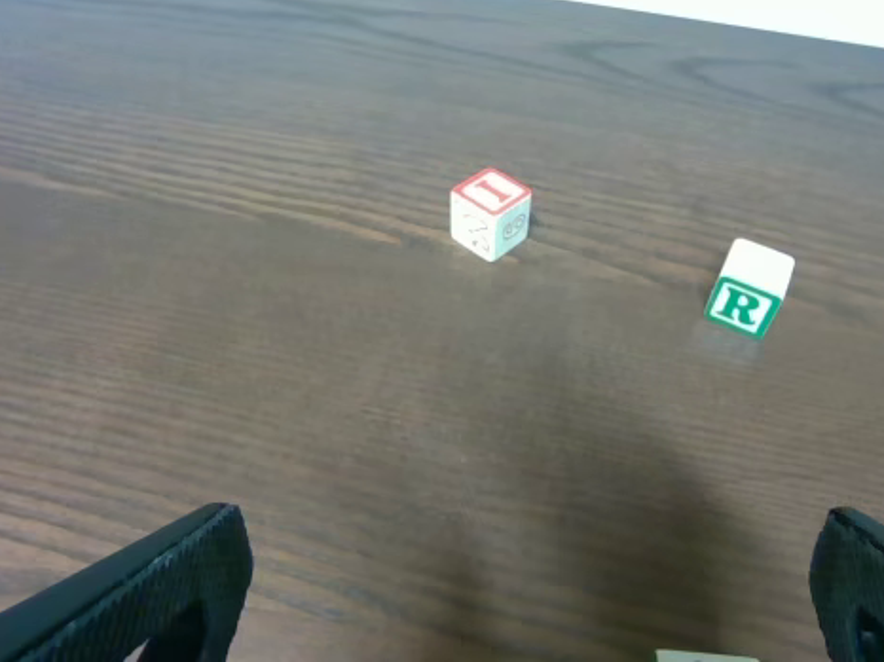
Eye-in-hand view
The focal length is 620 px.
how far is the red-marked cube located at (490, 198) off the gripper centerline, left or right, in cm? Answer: Maybe 1.7 cm to the left.
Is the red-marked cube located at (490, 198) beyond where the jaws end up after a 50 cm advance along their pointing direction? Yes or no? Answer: no
